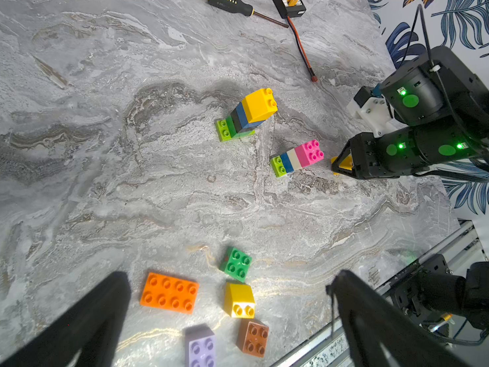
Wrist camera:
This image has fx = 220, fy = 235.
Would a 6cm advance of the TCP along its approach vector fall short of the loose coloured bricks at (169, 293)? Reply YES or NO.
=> YES
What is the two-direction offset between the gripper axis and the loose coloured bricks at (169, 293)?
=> left 75mm / down 163mm
